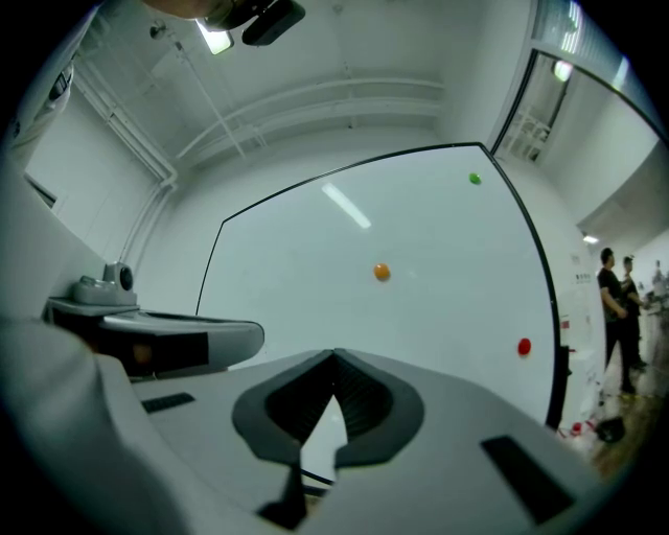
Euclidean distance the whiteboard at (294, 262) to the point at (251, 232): 30cm.
